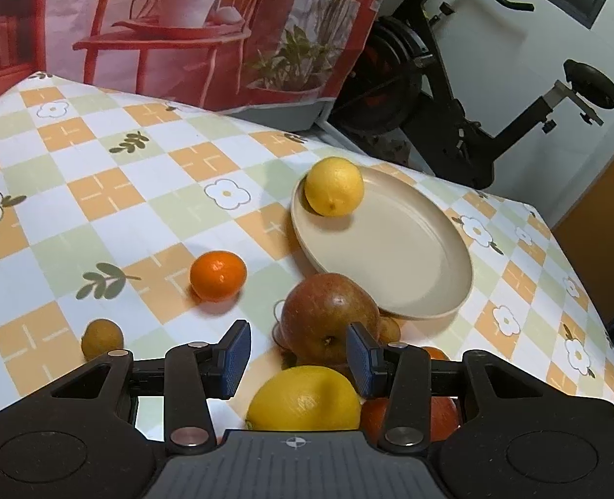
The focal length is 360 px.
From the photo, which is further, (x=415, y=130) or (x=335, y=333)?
(x=415, y=130)

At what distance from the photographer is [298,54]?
3.305 ft

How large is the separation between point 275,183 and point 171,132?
0.441 ft

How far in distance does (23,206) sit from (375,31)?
132.1 centimetres

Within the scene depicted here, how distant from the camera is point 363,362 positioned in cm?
11.6

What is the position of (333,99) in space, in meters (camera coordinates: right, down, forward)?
(0.103, -0.578, 1.320)

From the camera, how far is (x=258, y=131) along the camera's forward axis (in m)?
0.436

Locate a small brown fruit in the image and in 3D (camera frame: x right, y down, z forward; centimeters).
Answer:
(102, 338), at (-12.1, 5.3, 18.7)

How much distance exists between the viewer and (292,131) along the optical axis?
4.342 ft

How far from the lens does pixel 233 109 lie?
101.1cm

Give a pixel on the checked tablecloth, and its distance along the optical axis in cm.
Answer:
(61, 216), 25.3 cm

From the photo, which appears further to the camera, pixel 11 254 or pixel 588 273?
pixel 588 273

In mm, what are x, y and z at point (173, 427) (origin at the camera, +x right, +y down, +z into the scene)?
(-27, 36, 65)

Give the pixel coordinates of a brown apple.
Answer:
(329,321)

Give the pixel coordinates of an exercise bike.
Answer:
[450, 119]

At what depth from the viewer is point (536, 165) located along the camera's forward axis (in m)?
1.247

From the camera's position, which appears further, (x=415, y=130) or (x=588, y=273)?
(x=415, y=130)

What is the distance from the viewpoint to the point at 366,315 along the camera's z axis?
0.227 m

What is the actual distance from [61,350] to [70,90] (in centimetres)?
36.6

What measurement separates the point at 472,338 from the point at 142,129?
411mm

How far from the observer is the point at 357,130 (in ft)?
4.719
